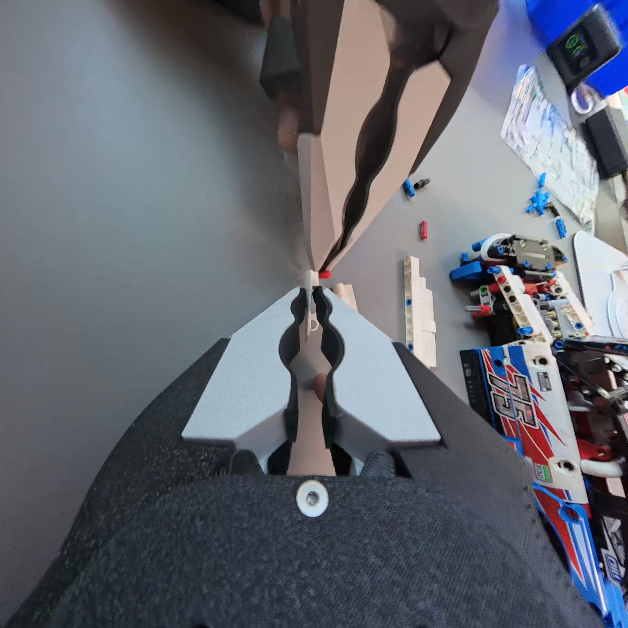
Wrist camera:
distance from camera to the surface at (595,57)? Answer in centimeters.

roughly 38.1 cm

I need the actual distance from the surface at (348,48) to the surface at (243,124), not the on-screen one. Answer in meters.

roughly 0.093 m

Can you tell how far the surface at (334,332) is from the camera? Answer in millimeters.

roughly 100 mm

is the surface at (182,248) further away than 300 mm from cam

no

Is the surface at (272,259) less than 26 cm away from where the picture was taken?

yes

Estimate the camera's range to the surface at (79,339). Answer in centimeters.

roughly 11.1 cm

